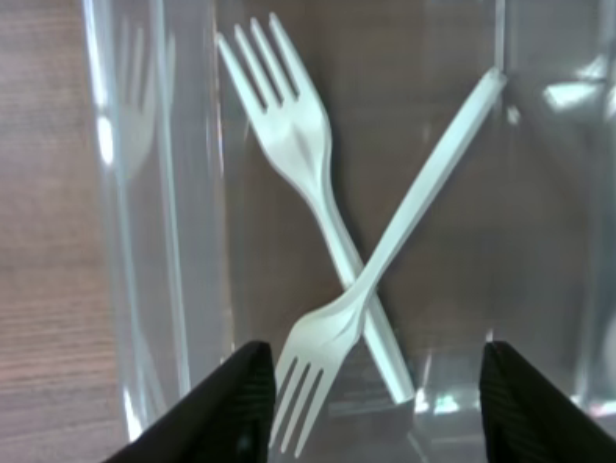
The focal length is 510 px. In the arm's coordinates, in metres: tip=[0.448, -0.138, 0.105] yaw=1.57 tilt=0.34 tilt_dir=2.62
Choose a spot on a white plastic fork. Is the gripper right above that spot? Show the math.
White plastic fork: at (290, 121)
Spot straight below the gripper: (331, 222)
Offset right in the image: about -0.016 m
Offset up in the image: about 0.041 m
Image right, in the arm's axes = (cos(yaw), sin(yaw)) = (cos(1.57), sin(1.57)) = (0.001, 1.000)
Image up, in the arm's axes = (-sin(yaw), cos(yaw)) = (-1.000, 0.001)
Move = offset right * image right + offset up * image up = -0.016 * (0.001, 1.000) + 0.041 * (-1.000, 0.001) = (-0.041, -0.016) m
New position = tip + move = (0.448, -0.138) + (-0.041, -0.016) = (0.407, -0.154) m
Distance to move = sqrt((-0.041)^2 + (-0.016)^2) = 0.044 m
Lined up (within 0.02 m)? 0.044 >= 0.02, so no
